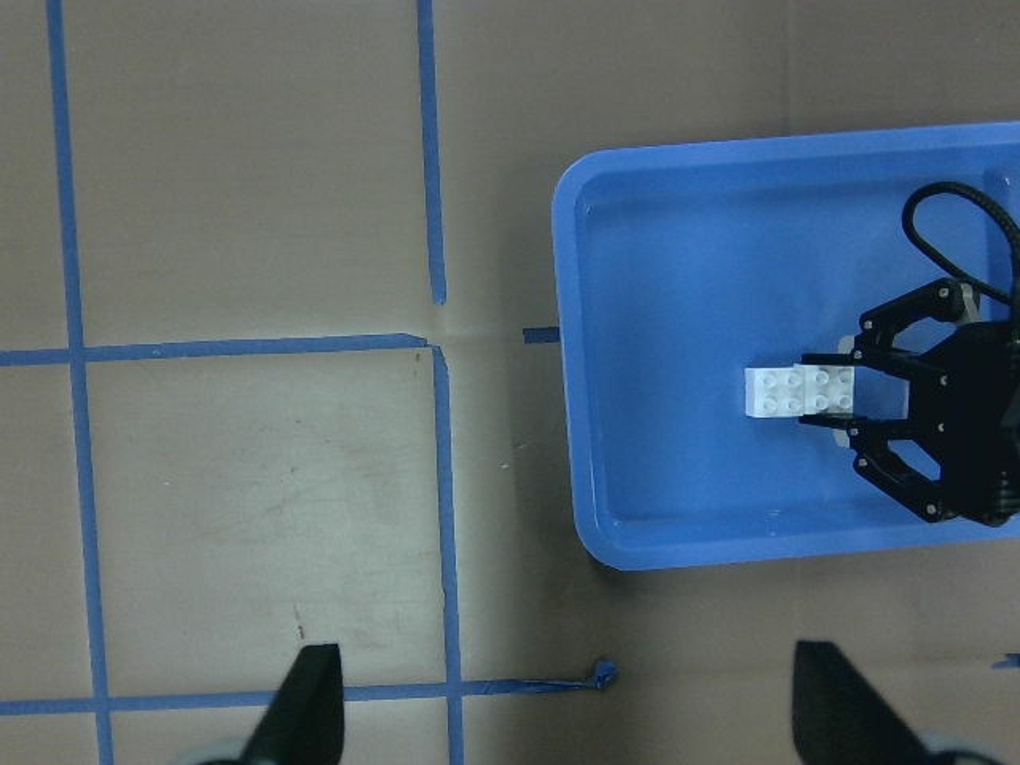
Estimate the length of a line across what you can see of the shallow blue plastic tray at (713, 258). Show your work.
Actual span ≈ 26.6 cm
Edges: (783, 139), (813, 554)
Span in the image = √((813 − 783)² + (554 − 139)²) = 416 px
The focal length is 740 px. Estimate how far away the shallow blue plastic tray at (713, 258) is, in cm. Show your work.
Depth = focal length × actual span ÷ span in the image = 740 × 26.6 ÷ 416 = 47.3 cm
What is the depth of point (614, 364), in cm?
49.8
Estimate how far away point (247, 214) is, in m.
0.49
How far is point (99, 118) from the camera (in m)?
0.48
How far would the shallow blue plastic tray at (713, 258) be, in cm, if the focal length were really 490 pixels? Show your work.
Depth = focal length × actual span ÷ span in the image = 490 × 26.6 ÷ 416 = 31.3 cm
